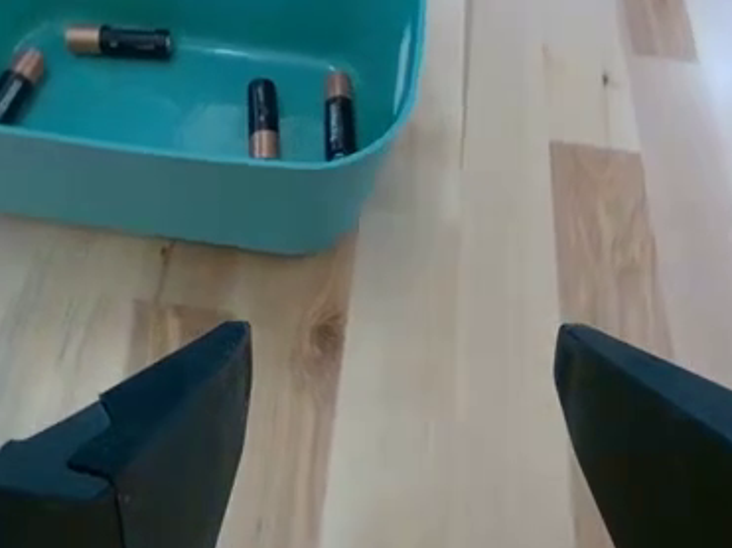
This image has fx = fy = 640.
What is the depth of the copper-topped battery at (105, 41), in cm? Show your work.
Physical size ~ 5.0 cm
Endpoints: (65, 38), (171, 46)
Size in pixels = sqrt((171 - 65)**2 + (46 - 38)**2) = 106 px
Distance from the camera = focal length * physical size / size in pixels = 640 * 5.0 / 106 = 30.2 cm
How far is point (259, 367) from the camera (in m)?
0.241
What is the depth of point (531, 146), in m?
0.310
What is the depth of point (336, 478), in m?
0.222
